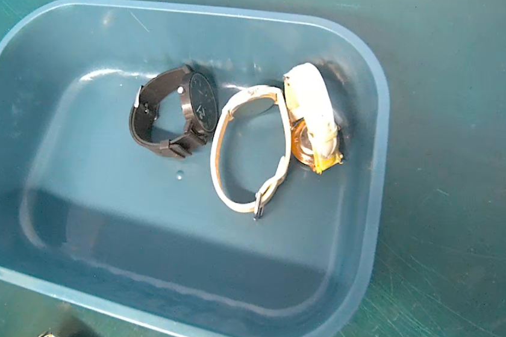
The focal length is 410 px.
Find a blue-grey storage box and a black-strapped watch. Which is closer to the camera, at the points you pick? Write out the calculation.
Blue-grey storage box: pixel (63, 211), depth ≈ 28.3 cm
Black-strapped watch: pixel (191, 98), depth ≈ 25.3 cm
Compare the depths: 25.3 < 28.3
Closer: black-strapped watch
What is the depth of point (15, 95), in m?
0.270
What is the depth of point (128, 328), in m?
0.249
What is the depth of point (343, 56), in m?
0.230
